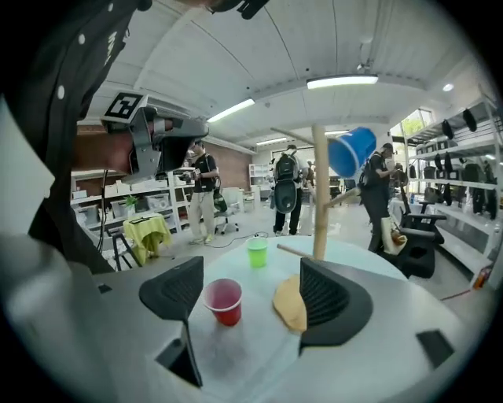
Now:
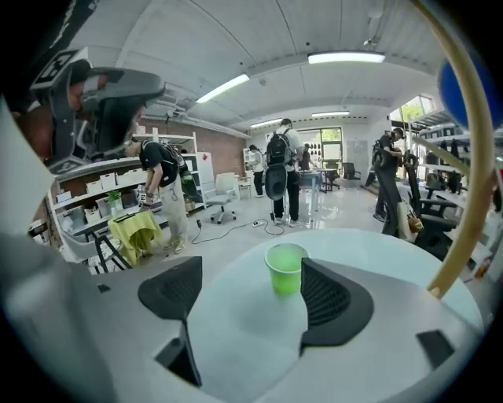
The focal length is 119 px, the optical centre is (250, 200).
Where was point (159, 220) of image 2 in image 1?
[169, 226]
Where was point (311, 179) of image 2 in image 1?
[309, 196]
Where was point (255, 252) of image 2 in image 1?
[244, 246]
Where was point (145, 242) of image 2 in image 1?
[153, 245]
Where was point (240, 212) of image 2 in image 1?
[242, 225]
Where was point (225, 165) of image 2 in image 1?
[232, 179]
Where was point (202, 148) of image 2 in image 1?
hidden
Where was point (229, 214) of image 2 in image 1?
[233, 226]
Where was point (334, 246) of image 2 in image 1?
[299, 246]
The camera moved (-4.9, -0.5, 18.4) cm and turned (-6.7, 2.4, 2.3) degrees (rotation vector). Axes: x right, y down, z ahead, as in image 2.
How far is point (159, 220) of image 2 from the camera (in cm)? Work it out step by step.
In image 1: (169, 226)
Lens distortion: too large to triangulate
Estimated depth ≈ 200.3 cm
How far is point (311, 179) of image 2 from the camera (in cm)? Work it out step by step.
In image 1: (309, 196)
Lens distortion: small
With the camera's turn undone = (309, 196) rotated by (6.7, -2.4, -2.3) degrees = (303, 180)
Parallax in x = 303 − 311 = -8 px, too small to triangulate
Estimated depth ≈ 169.8 cm
